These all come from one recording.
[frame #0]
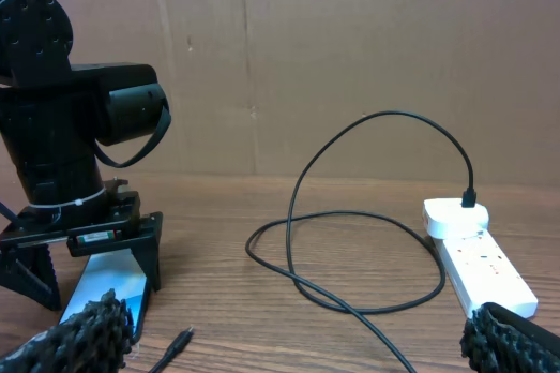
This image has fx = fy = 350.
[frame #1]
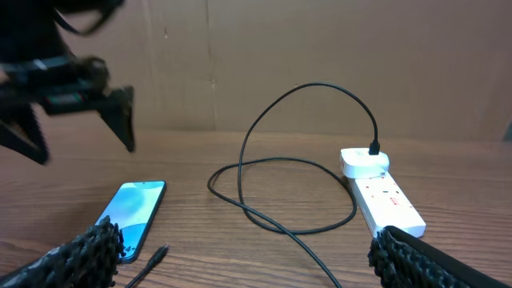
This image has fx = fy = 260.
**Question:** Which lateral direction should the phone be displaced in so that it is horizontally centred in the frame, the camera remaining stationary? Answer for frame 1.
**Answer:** Right.

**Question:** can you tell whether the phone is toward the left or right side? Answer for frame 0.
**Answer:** Left.

